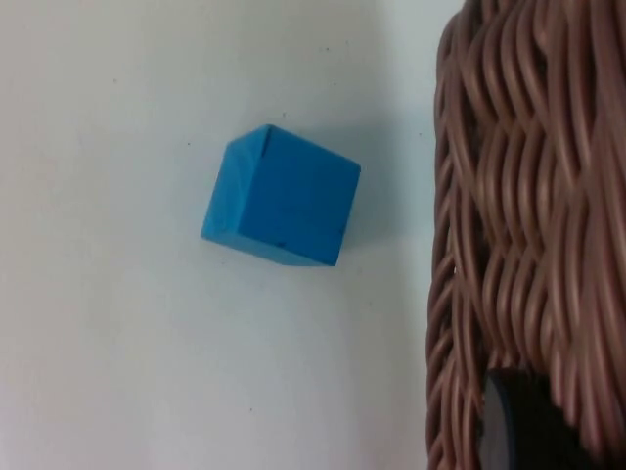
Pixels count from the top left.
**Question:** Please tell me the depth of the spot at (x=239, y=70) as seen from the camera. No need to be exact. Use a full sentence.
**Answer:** The depth at the spot at (x=239, y=70) is 30 centimeters.

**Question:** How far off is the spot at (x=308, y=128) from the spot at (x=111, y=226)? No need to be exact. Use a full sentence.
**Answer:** In the real scene, the spot at (x=111, y=226) and the spot at (x=308, y=128) are separated by 12 centimeters, point to point.

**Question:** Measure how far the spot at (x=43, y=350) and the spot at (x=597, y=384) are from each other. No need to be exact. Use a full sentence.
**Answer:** The real-world distance between the spot at (x=43, y=350) and the spot at (x=597, y=384) is approximately 23 centimeters.

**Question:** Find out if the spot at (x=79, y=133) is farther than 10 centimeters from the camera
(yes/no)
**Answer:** yes

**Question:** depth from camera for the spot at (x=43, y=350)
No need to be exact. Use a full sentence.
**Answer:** The depth at the spot at (x=43, y=350) is 26 centimeters.

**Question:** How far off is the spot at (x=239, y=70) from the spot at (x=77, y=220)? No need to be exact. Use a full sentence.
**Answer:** The direct distance between the spot at (x=77, y=220) and the spot at (x=239, y=70) works out to 11 centimeters.

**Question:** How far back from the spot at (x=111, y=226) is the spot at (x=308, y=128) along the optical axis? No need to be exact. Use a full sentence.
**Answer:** The depth of the spot at (x=308, y=128) exceeds that of the spot at (x=111, y=226) by 5 centimeters.

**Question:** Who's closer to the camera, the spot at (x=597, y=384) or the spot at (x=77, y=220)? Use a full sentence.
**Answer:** Comparing the spot at (x=597, y=384) with the spot at (x=77, y=220), the nearer to the camera is the spot at (x=597, y=384).

